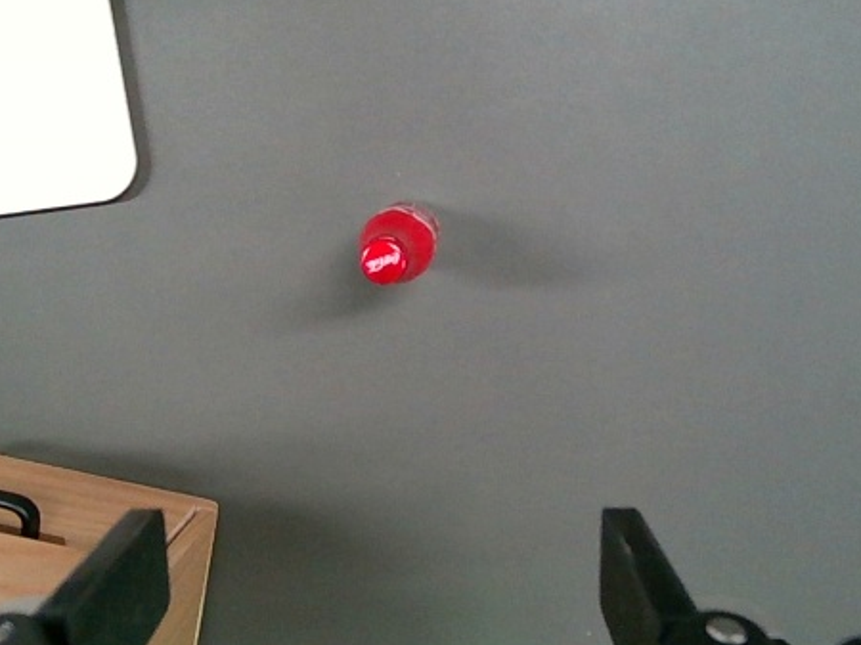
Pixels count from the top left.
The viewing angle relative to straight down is 12 degrees.
